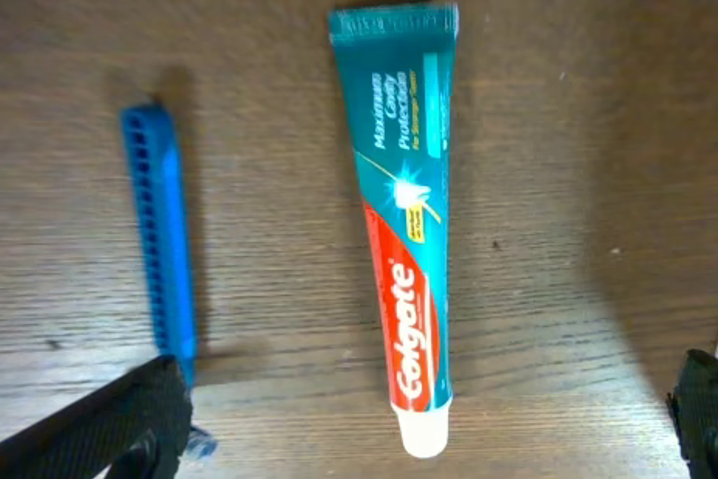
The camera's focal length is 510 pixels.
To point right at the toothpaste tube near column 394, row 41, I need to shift 10 mm left and 52 mm up.
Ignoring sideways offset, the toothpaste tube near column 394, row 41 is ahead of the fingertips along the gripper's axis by 68 mm.
